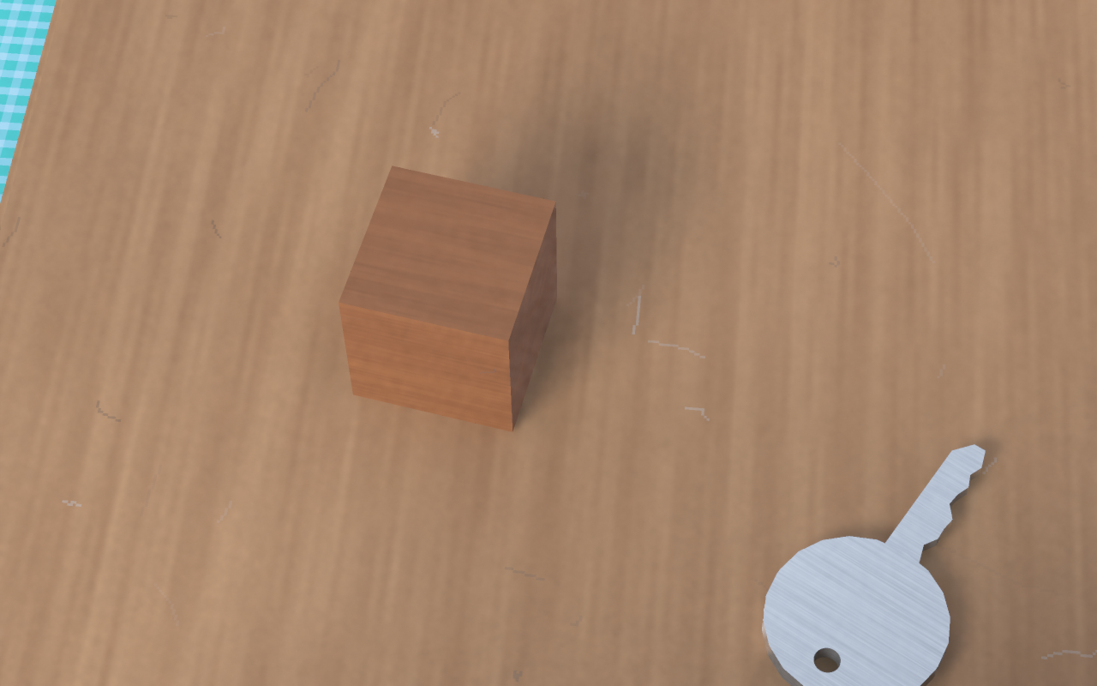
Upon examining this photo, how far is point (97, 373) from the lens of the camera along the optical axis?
37.5cm

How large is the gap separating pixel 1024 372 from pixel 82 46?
6.83 inches

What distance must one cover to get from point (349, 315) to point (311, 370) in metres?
0.025

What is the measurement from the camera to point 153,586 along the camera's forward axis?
0.354 metres

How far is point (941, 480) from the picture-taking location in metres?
0.359

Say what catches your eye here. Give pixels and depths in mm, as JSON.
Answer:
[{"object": "key", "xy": [869, 597], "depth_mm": 348}]

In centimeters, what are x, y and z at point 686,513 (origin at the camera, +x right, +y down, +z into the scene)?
(2.1, 2.6, 35.9)

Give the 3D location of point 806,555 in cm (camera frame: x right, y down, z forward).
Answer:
(3.9, 3.2, 35.2)

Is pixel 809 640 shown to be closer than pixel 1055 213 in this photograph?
Yes

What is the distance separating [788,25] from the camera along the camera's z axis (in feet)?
1.353

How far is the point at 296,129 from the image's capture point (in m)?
0.401

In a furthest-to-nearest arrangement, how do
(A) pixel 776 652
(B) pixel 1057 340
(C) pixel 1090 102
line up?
(C) pixel 1090 102
(B) pixel 1057 340
(A) pixel 776 652

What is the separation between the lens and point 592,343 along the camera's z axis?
377 mm

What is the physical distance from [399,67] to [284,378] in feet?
0.218

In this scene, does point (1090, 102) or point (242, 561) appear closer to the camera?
point (242, 561)

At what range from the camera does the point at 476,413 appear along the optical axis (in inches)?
14.41

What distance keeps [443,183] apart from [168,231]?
5.6 cm

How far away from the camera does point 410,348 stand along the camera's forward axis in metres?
0.355
